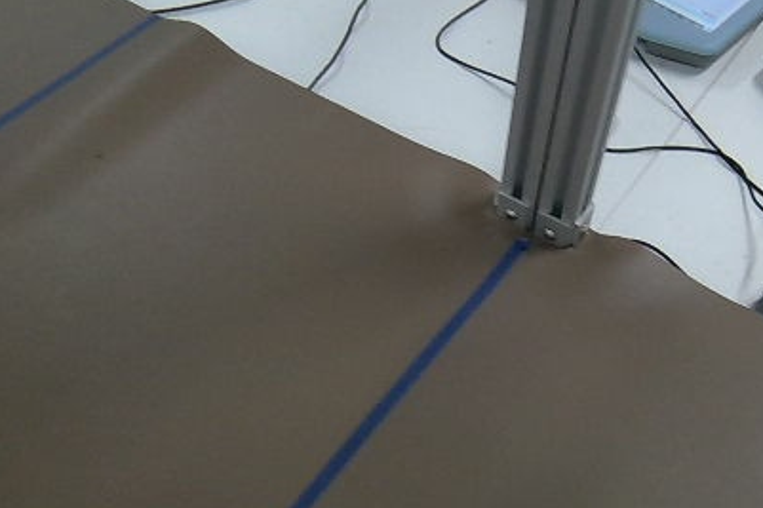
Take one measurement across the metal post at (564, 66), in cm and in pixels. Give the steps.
True size ≈ 6.1 cm
Edges: (521, 60), (624, 76)
Size in the image = √((624 - 521)² + (76 - 60)²) = 104 px
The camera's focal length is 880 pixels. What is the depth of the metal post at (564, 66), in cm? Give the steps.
Distance = focal length × true size / size in the image = 880 × 6.1 / 104 = 51.6 cm
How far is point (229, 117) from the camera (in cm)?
66.4
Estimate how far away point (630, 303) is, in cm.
59.8
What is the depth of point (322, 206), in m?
0.624
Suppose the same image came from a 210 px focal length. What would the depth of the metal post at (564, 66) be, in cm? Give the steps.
Distance = focal length × true size / size in the image = 210 × 6.1 / 104 = 12.3 cm
